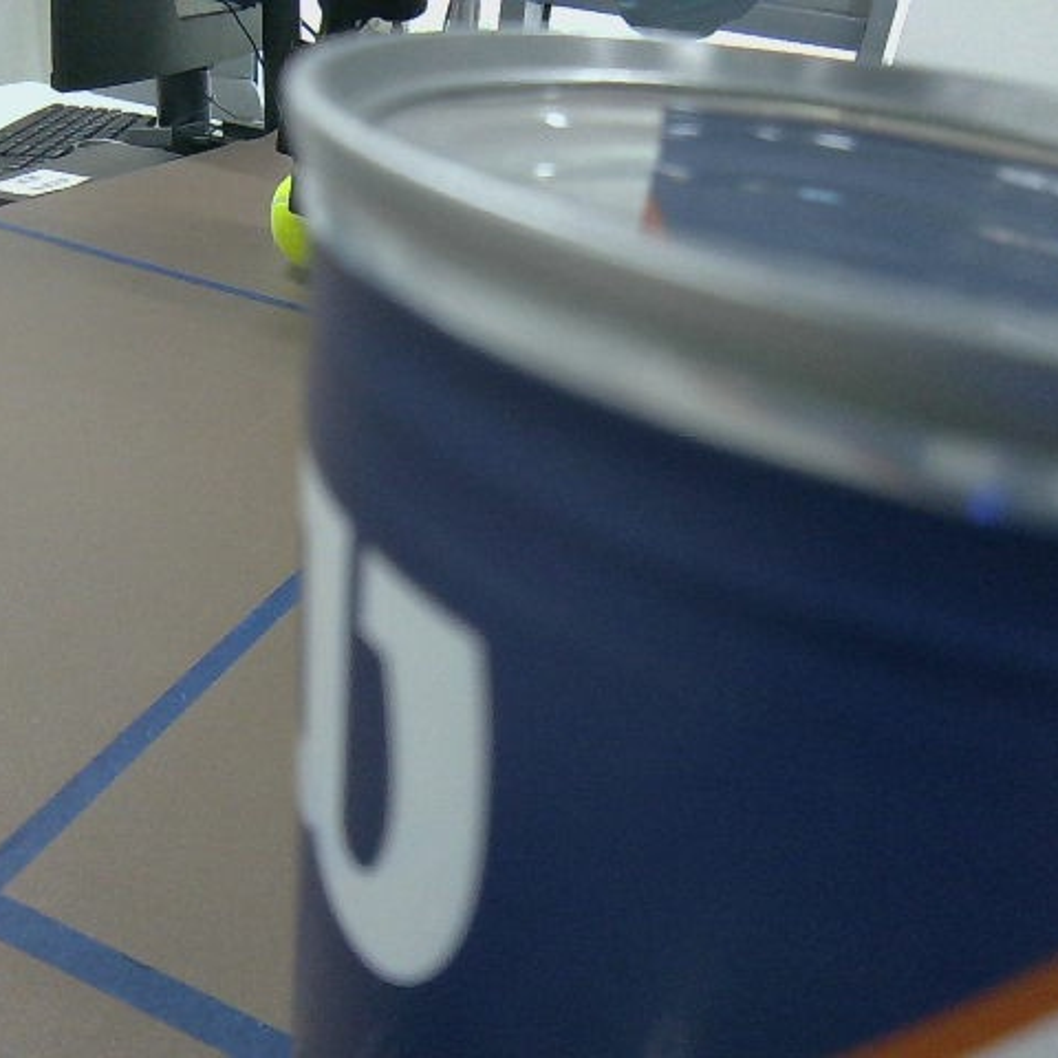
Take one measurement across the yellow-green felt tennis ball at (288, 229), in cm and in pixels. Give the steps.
Real size ≈ 4.9 cm
Edges: (276, 188), (300, 268)
Size in pixels = √((300 − 276)² + (268 − 188)²) = 84 px
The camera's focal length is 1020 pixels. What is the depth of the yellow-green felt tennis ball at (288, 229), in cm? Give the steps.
Depth = focal length × real size / size in pixels = 1020 × 4.9 / 84 = 59.5 cm
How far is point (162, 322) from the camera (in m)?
0.562
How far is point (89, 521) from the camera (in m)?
0.391
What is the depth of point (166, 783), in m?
0.286
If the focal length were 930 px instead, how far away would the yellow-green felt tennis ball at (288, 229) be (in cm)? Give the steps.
Depth = focal length × real size / size in pixels = 930 × 4.9 / 84 = 54.2 cm
